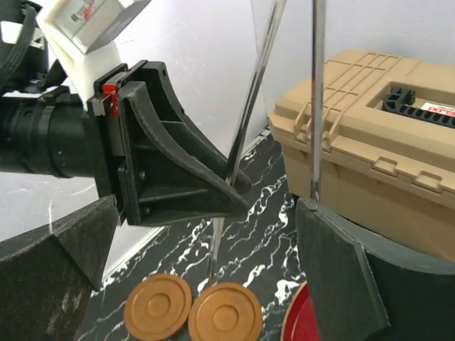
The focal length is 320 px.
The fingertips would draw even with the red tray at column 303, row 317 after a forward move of 0.042 m.
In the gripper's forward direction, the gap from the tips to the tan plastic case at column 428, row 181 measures 0.135 m.
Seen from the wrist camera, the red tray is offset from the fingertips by 0.125 m to the right.
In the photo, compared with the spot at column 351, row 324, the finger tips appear higher.
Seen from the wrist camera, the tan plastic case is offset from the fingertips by 0.247 m to the right.
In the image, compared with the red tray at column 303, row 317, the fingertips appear higher.
